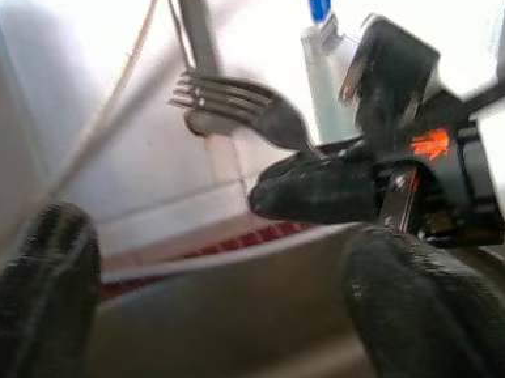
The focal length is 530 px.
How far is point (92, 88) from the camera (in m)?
0.52
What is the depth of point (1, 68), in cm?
49.4
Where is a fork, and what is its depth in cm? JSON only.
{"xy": [246, 102], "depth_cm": 48.1}
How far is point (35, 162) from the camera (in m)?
0.51
